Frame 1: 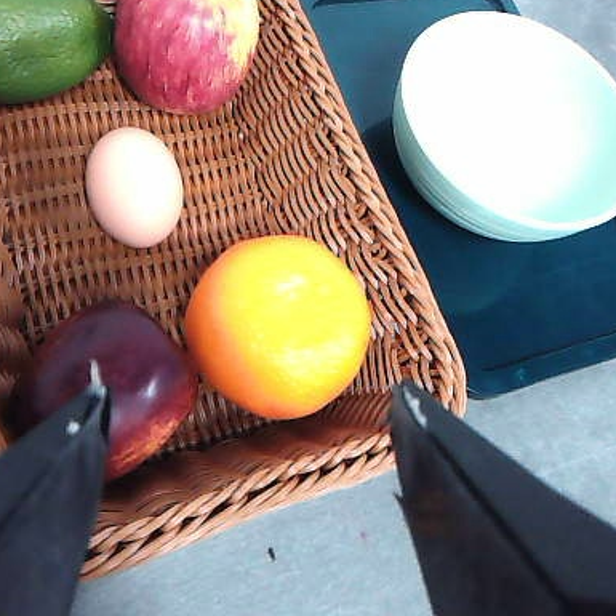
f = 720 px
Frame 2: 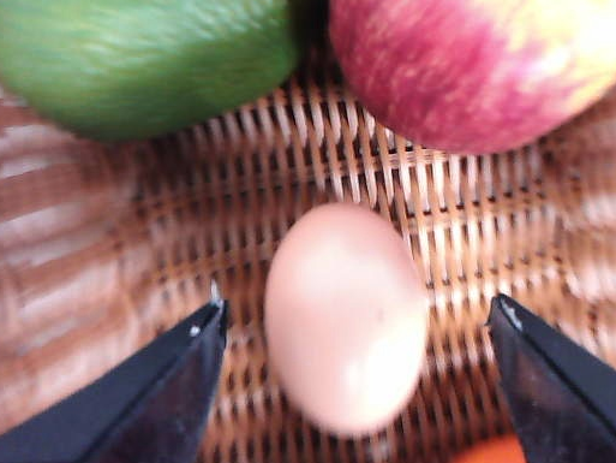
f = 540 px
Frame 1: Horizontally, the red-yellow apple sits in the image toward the left.
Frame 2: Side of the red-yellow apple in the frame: right.
